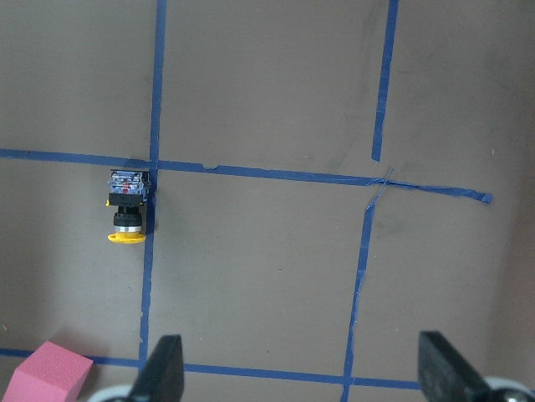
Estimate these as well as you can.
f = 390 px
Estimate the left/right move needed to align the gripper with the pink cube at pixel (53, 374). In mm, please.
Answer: 243 millimeters left
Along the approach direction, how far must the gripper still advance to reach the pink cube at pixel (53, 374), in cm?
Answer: 23.2 centimeters
